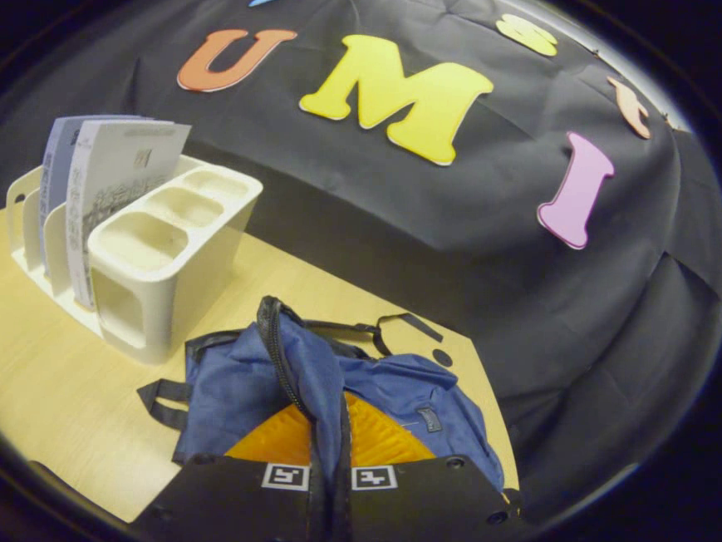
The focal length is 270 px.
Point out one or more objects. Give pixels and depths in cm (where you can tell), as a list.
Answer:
- blue fabric schoolbag (382,381): 32.9 cm
- wooden table (24,372)

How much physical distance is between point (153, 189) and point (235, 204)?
14.1 centimetres

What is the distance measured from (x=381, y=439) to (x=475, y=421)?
1.025ft

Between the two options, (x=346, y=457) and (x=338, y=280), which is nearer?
(x=346, y=457)

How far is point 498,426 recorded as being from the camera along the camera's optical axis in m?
0.41

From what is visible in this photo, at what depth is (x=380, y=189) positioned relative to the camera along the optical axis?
1.823ft

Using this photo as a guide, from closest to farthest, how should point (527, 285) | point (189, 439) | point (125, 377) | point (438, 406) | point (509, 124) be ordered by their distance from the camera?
1. point (189, 439)
2. point (125, 377)
3. point (438, 406)
4. point (509, 124)
5. point (527, 285)

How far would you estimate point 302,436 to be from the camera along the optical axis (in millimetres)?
89

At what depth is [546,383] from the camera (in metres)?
0.63

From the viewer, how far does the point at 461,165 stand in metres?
0.51

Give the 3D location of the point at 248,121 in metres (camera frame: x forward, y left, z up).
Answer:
(0.521, 0.249, 0.414)

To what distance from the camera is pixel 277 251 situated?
2.066ft

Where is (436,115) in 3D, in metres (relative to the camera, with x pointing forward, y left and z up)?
(0.483, -0.172, 0.377)

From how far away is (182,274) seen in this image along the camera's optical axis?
0.636ft

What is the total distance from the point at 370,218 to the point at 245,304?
0.33 m

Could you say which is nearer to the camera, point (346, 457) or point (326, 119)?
point (346, 457)

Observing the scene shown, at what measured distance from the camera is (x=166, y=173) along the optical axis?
0.977 feet

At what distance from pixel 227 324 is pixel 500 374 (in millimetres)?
727
